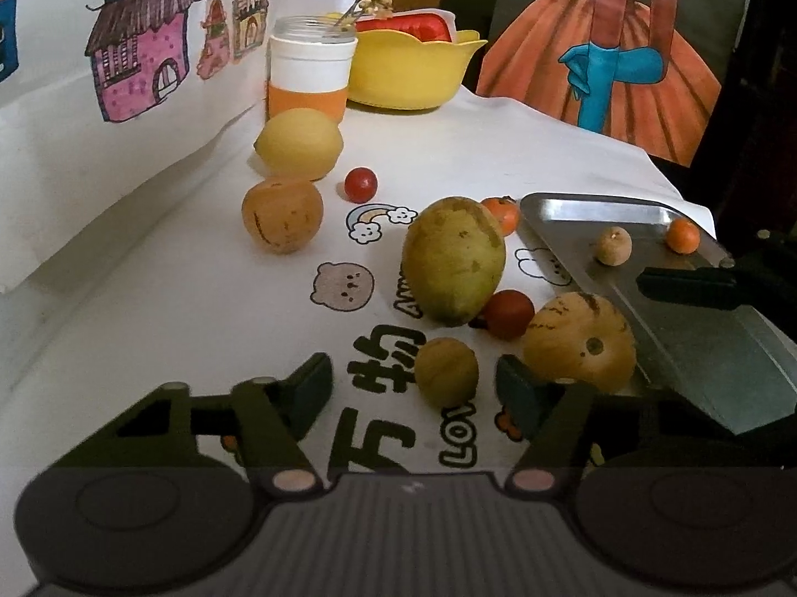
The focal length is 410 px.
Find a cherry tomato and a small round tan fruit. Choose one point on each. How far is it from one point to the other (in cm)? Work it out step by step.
Cherry tomato: at (361, 184), depth ≈ 27.8 cm
Small round tan fruit: at (446, 372), depth ≈ 15.7 cm
Difference in the image plane ≈ 10.9 cm
Depth difference = 27.8 - 15.7 = 12.1 cm
Distance = sqrt(difference in the image plane^2 + depth difference^2) = sqrt(10.9^2 + 12.1^2) = 16.3 cm
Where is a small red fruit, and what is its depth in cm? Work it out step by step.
Location: (510, 314)
Edges: (494, 337), (519, 292)
Size in pixels = sqrt((519 - 494)^2 + (337 - 292)^2) = 51 px
Actual size ≈ 2.6 cm
Depth = focal length * actual size / size in pixels = 410 * 2.6 / 51 = 20.9 cm
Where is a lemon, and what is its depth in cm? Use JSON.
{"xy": [299, 144], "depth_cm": 26.7}
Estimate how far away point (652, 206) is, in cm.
34.4
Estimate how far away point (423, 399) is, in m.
0.167
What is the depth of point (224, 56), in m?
0.247
